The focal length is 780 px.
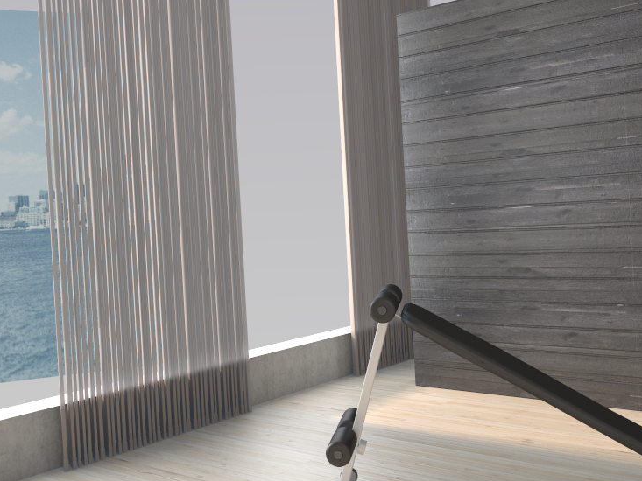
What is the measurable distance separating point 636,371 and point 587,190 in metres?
0.90

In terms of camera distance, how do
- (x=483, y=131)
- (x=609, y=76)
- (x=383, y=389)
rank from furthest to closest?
(x=383, y=389)
(x=483, y=131)
(x=609, y=76)

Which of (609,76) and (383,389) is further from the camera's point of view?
(383,389)

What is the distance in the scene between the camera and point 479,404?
13.1 feet

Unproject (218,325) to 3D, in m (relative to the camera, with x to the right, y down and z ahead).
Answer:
(-0.52, 0.44, 3.99)

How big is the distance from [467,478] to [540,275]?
4.59ft

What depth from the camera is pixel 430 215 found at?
4368 millimetres

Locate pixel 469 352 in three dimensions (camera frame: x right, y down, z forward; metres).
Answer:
(0.46, 0.35, 2.42)

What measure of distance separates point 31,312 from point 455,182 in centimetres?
2977

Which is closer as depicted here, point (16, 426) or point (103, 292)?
point (16, 426)

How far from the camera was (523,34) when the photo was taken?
13.0ft

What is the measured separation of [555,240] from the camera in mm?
3910

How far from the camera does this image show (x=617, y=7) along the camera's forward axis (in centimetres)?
364

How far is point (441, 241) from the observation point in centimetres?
433

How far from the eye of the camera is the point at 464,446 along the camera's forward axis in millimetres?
3309

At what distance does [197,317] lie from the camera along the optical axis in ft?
12.6

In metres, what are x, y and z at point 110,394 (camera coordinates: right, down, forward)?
(-0.93, 0.68, 3.45)

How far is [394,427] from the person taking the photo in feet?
12.0

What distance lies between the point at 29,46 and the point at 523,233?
30819 millimetres

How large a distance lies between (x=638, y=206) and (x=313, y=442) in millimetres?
1869

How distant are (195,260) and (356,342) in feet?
4.62

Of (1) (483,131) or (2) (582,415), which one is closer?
(2) (582,415)

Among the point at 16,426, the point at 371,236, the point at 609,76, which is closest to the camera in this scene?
the point at 16,426
